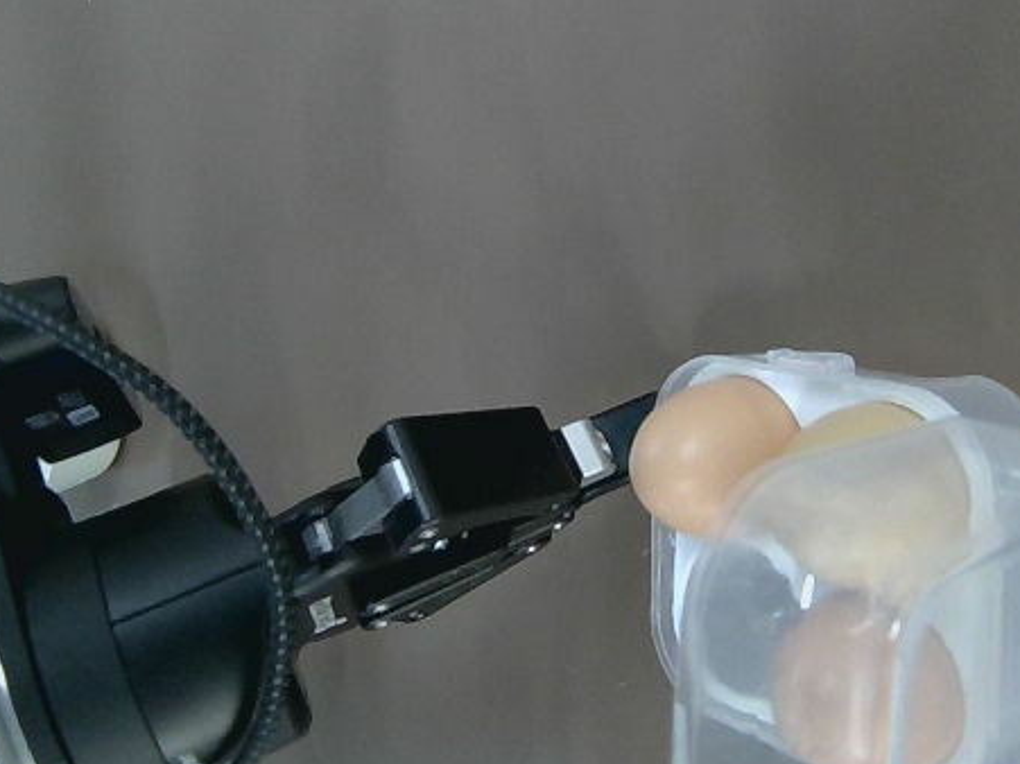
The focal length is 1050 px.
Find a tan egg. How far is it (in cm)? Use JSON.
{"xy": [727, 426], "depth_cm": 26.3}
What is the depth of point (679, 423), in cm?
26.8
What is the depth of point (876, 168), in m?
0.293
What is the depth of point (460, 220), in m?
0.412
